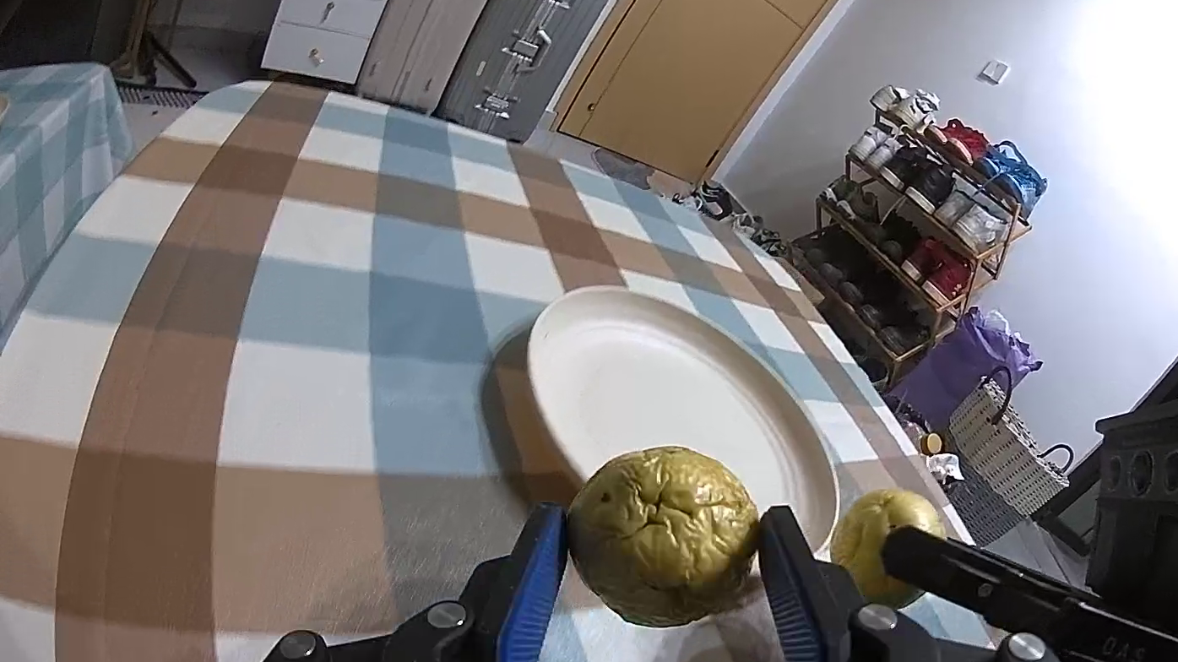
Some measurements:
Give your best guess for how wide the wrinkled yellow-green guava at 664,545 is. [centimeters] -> About 4.3 centimetres
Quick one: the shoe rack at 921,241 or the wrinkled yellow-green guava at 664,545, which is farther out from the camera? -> The shoe rack
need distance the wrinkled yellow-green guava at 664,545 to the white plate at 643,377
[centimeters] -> About 20.8 centimetres
